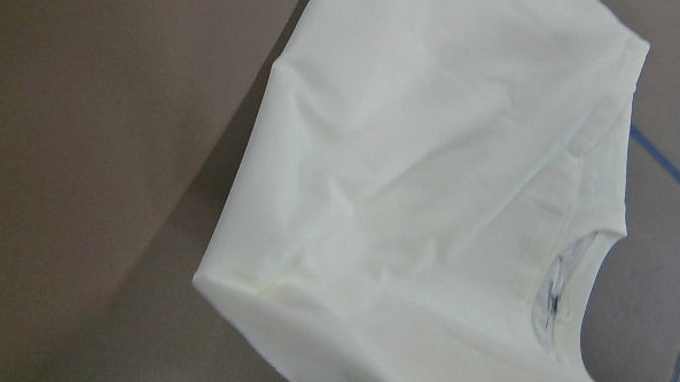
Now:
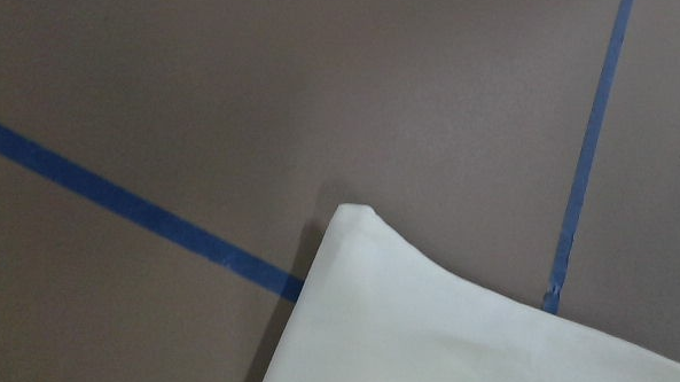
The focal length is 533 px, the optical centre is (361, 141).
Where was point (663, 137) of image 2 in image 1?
out of view
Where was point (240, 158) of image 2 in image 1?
out of view
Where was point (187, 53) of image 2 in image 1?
out of view
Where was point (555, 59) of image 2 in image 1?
out of view
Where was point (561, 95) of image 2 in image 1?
out of view
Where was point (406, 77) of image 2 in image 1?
out of view
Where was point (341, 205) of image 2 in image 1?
out of view
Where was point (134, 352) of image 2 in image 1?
out of view
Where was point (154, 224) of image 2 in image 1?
out of view
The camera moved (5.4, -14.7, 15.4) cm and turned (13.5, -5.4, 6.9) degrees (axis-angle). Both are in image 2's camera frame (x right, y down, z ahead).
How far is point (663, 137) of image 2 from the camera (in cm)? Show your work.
Match in image 1: out of view, so can't triangulate
Depth ≈ 35.6 cm
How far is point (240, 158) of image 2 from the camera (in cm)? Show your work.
Match in image 1: out of view, so can't triangulate
Depth ≈ 24.5 cm
